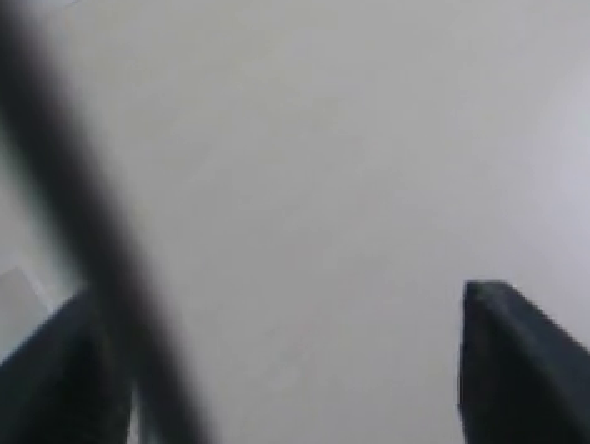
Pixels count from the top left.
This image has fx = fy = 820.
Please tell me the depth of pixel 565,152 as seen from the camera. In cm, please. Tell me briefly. The z-distance from the camera to pixel 565,152 is 58.9 centimetres.
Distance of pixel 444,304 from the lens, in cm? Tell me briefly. The distance between the lens and pixel 444,304 is 49.8 centimetres.
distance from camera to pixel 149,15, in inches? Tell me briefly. In camera coordinates, pixel 149,15 has a depth of 26.2 inches.
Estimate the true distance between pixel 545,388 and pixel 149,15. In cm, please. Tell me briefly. The distance of pixel 545,388 from pixel 149,15 is about 62.3 centimetres.
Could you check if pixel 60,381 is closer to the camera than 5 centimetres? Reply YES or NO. NO
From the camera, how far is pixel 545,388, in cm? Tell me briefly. Pixel 545,388 sits 8.9 centimetres from the camera.
